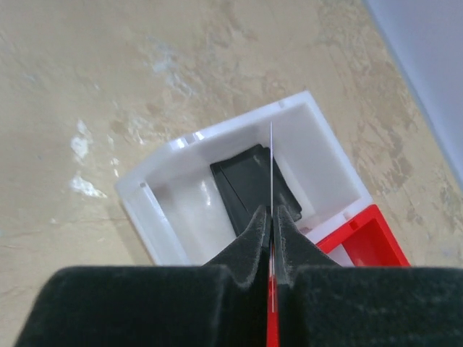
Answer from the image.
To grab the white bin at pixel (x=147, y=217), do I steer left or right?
left
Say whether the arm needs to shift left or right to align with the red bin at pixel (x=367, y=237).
right
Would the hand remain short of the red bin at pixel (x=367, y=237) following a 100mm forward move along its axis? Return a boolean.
False
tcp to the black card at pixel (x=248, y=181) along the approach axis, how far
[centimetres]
11.4
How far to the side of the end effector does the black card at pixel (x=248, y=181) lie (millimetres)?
left 25
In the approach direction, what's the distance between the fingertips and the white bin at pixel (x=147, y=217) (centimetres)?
4.4
